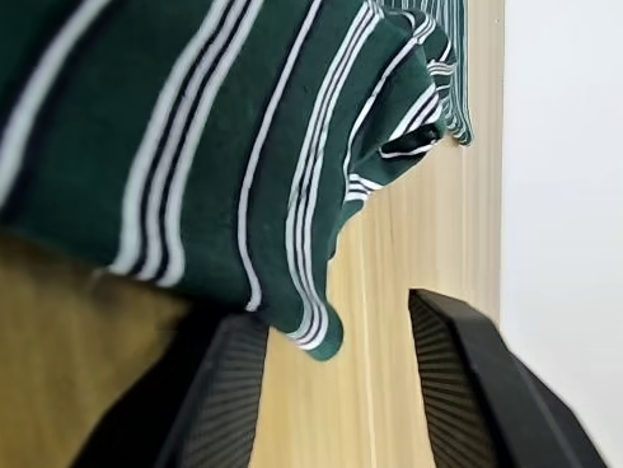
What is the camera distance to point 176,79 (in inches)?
3.07

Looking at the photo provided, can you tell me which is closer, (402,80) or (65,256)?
(65,256)

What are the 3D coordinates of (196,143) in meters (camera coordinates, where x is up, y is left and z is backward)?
(0.018, 0.023, -0.080)

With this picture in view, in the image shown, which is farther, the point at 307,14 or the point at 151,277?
the point at 307,14

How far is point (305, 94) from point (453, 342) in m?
0.07

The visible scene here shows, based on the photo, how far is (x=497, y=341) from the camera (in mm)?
70

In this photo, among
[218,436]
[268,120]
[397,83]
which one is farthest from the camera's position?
[397,83]

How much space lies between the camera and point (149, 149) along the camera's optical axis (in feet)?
0.24

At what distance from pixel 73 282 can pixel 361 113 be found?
103mm

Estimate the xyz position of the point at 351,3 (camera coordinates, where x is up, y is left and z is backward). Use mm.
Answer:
(66, -11, -118)

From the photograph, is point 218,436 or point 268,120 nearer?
point 218,436

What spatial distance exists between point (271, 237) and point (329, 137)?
4.3 cm

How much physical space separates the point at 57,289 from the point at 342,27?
0.328ft

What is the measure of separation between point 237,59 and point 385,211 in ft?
0.43

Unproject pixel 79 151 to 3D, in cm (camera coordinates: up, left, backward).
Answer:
(1.4, 4.0, -6.7)

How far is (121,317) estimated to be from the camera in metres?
0.08

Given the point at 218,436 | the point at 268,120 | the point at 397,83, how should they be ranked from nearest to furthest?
the point at 218,436, the point at 268,120, the point at 397,83

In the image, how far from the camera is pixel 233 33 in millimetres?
87

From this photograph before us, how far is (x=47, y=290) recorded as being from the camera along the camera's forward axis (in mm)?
68

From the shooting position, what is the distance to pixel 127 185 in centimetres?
7.2

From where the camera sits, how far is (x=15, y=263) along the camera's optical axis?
6.4 centimetres

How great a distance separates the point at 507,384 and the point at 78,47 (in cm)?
9.0

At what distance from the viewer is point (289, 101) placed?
10.2 cm
